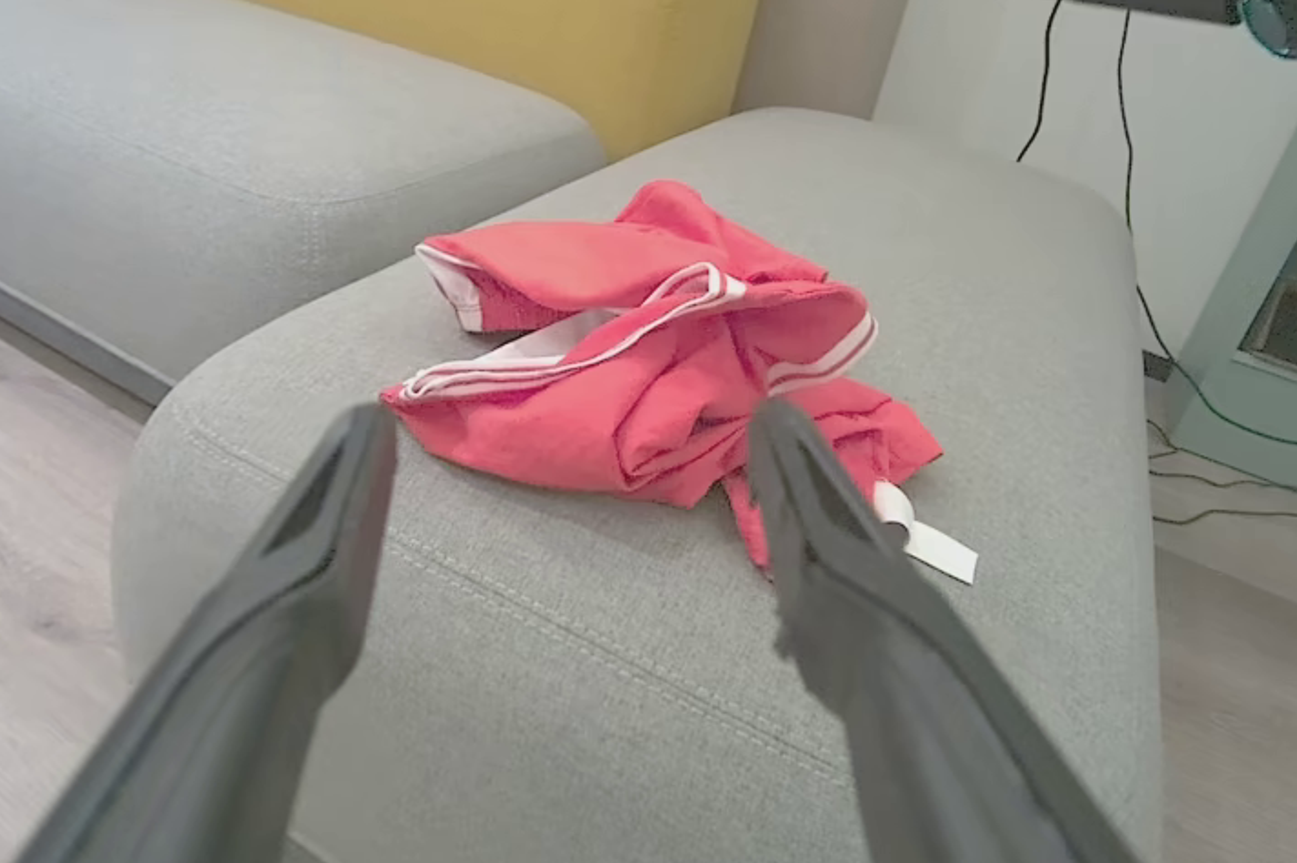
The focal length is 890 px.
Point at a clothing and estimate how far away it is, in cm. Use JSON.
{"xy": [618, 366], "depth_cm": 41.0}
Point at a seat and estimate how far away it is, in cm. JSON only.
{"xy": [563, 659], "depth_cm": 38.7}
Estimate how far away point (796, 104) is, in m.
1.325
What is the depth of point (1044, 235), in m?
0.913
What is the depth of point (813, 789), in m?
0.354
